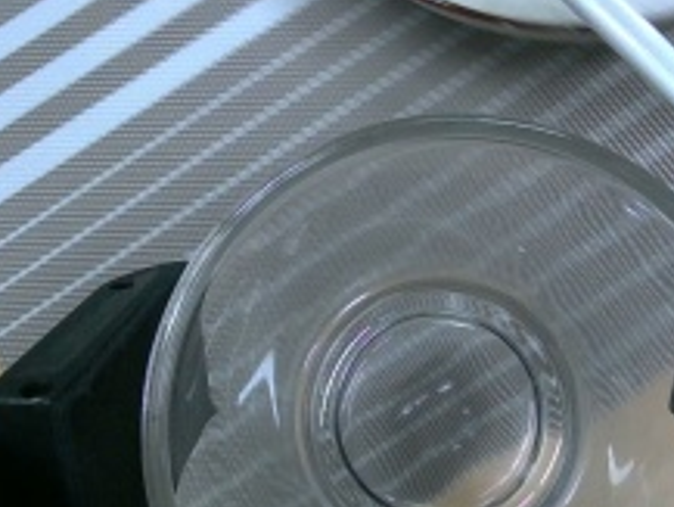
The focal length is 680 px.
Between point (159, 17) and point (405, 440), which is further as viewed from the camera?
point (159, 17)

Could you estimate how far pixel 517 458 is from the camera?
14.6cm

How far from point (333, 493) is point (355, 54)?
0.428 ft

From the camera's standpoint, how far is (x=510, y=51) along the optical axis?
20.2cm

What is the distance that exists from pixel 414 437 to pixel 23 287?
131mm

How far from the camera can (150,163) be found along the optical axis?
0.214m

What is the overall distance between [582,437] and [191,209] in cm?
12.9

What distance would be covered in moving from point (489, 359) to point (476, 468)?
25mm

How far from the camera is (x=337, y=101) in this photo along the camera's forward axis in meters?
0.208

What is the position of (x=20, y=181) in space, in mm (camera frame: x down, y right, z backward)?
(-22, -100, -221)

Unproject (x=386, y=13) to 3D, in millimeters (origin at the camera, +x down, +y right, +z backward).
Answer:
(-74, 16, -212)

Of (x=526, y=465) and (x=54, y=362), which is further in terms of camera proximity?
(x=526, y=465)

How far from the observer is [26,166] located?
0.222m

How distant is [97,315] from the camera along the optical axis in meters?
0.084

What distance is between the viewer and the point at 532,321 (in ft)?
0.484

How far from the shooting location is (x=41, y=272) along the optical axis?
212mm

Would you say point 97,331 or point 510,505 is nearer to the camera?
point 97,331

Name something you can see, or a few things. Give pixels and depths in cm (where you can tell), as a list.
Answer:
- chopstick (641,41): 15.5 cm
- glass (467,409)
